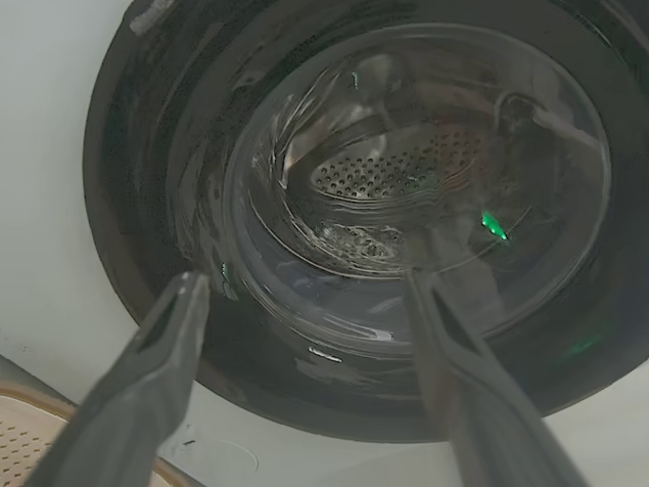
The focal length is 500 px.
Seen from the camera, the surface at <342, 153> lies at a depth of 43.6 cm.
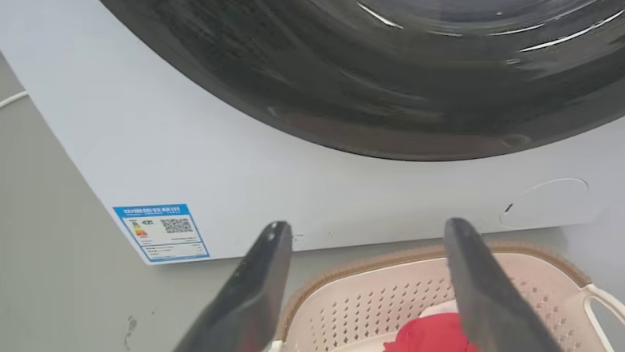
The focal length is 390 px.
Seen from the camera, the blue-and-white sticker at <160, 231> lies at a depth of 45.1 cm.
